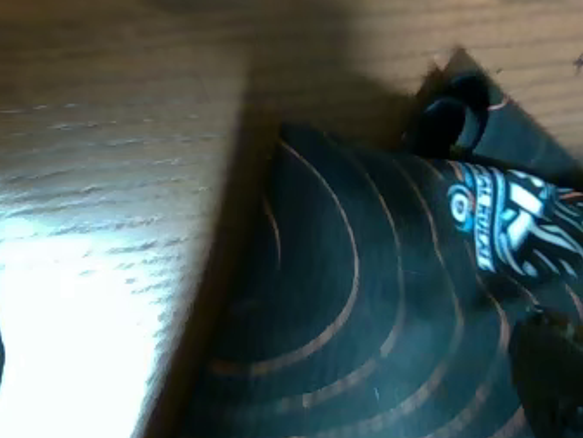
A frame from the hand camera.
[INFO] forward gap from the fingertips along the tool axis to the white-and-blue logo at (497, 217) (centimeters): 5
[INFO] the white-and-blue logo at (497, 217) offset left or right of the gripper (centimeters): right 6
